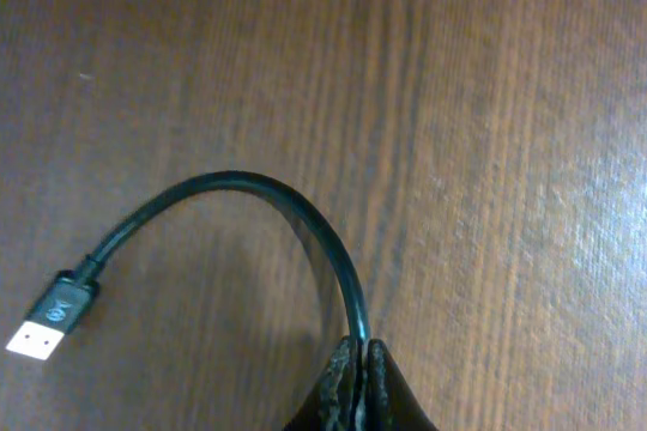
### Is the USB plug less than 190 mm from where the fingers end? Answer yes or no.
Yes

